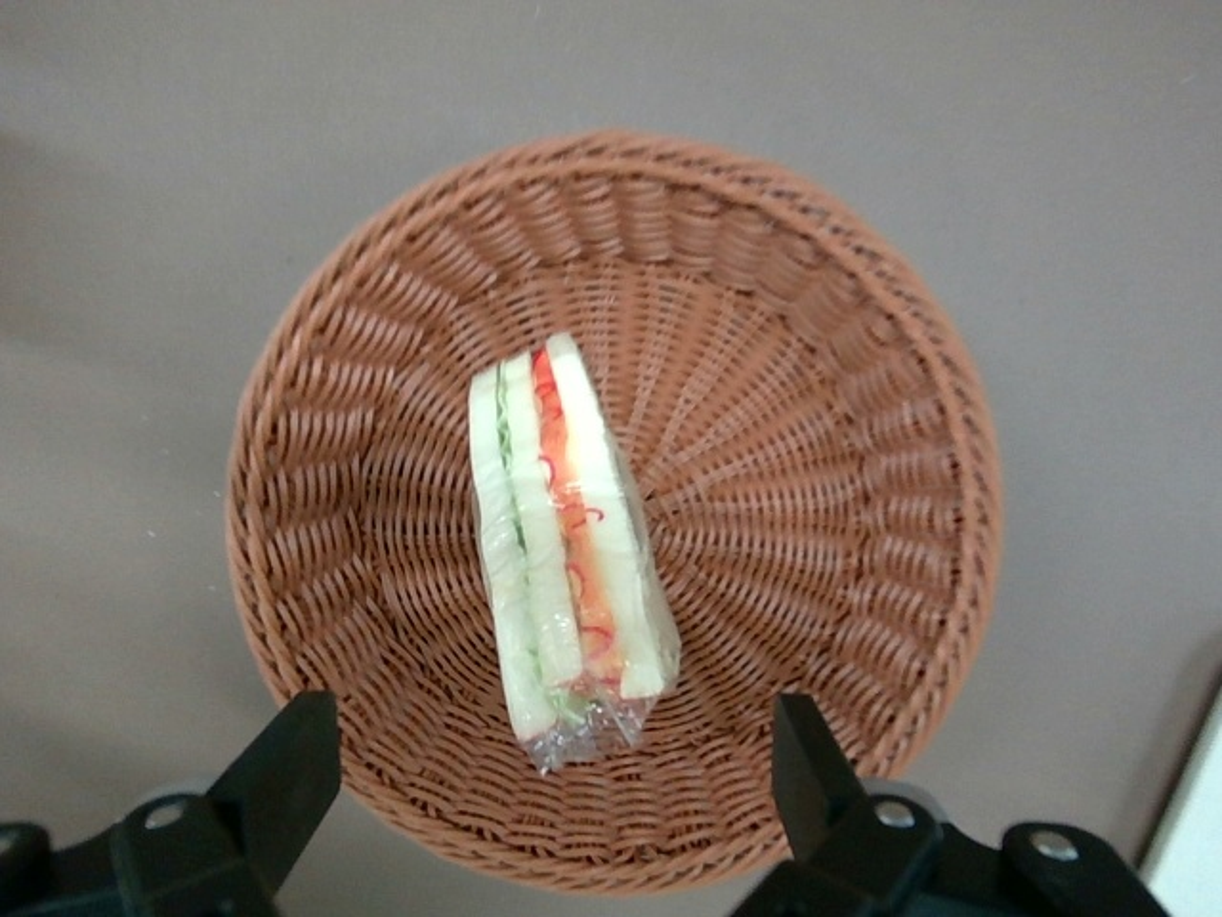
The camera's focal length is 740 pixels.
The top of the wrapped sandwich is 10.7 cm above the table.
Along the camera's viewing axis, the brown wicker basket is 31.4 cm out.
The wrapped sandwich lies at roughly 23.4 cm from the camera.
